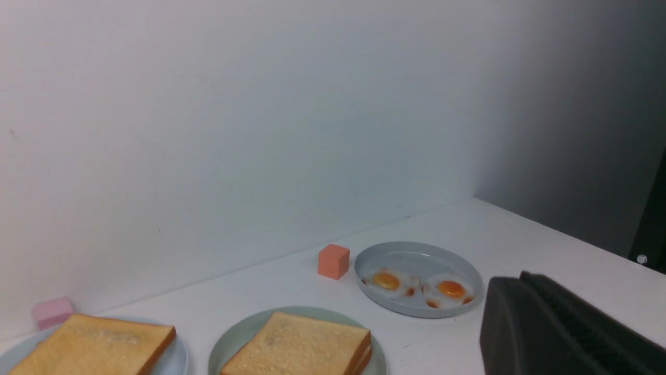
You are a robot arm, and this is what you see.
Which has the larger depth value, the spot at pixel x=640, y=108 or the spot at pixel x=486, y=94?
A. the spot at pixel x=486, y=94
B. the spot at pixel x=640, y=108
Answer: B. the spot at pixel x=640, y=108
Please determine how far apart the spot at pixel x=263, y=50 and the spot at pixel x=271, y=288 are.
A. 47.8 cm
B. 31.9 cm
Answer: B. 31.9 cm
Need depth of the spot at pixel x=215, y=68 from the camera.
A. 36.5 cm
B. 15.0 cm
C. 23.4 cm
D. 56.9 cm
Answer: D. 56.9 cm
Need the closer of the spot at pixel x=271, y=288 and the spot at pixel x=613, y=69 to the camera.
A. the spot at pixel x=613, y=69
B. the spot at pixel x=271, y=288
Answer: B. the spot at pixel x=271, y=288
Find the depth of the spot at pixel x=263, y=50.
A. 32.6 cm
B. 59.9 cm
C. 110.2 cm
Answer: B. 59.9 cm
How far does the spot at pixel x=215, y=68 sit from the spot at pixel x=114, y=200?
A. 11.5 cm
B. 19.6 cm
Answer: B. 19.6 cm
